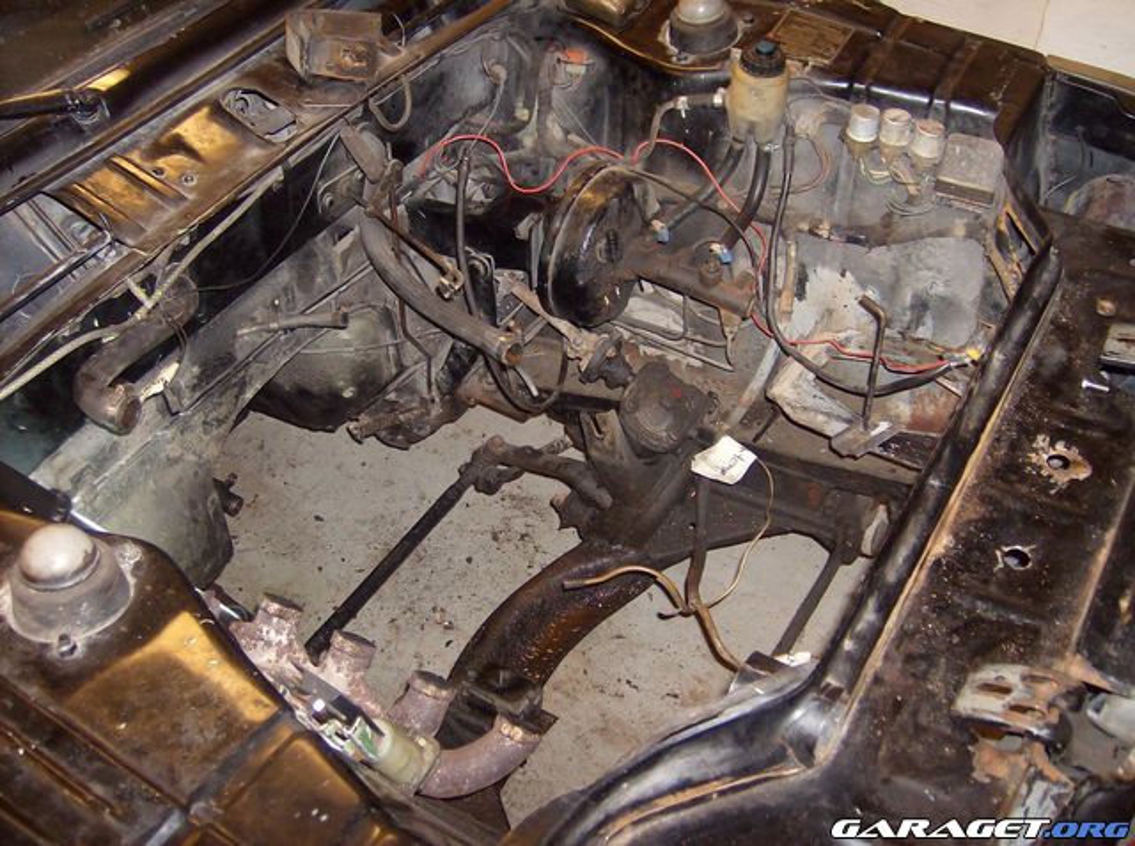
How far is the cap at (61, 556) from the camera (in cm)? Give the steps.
Endpoints: (16, 556), (98, 556)
Physical size ≈ 5.7 cm
Size in the image = 98 − 16 = 82 px
Focal length ≈ 1180 px
Distance = focal length × physical size ÷ size in the image = 1180 × 5.7 ÷ 82 = 82.0 cm
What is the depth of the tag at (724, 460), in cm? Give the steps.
Endpoints: (699, 452), (739, 481)
Physical size ≈ 5.9 cm
Size in the image = √((739 − 699)² + (481 − 452)²) = 49 px
Distance = focal length × physical size ÷ size in the image = 1180 × 5.9 ÷ 49 = 142.1 cm
